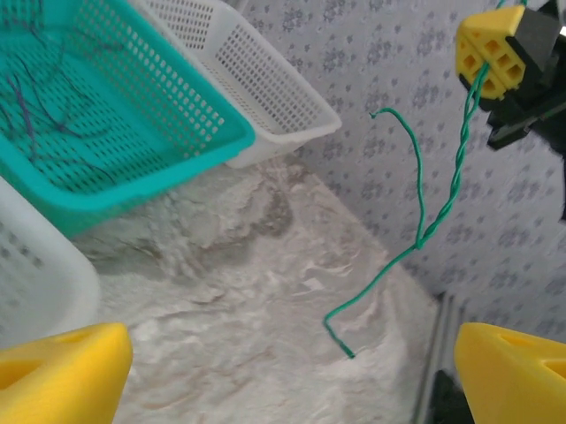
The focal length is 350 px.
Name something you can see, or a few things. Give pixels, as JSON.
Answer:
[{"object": "twisted green wires", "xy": [457, 166]}]

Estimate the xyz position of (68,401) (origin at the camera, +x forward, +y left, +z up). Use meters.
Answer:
(0.070, 0.045, -0.039)

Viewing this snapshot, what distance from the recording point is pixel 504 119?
28.0 cm

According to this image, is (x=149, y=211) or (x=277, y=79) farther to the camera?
(x=277, y=79)

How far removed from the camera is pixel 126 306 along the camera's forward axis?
12.27 inches

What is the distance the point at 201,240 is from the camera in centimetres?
41.0

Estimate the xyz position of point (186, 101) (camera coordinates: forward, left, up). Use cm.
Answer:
(43.9, 12.8, 14.2)

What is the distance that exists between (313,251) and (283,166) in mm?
181

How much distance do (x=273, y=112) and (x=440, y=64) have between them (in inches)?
12.13

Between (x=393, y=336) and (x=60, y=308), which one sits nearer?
(x=60, y=308)

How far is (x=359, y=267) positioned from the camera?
0.569 m

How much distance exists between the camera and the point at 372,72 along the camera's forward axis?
0.638 metres

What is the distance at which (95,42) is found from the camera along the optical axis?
458 mm

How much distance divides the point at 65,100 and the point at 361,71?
484mm

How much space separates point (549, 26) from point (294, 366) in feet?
1.236

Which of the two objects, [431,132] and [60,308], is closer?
[60,308]

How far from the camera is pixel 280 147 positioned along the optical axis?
1.732ft

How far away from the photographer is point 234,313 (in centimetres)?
37.5
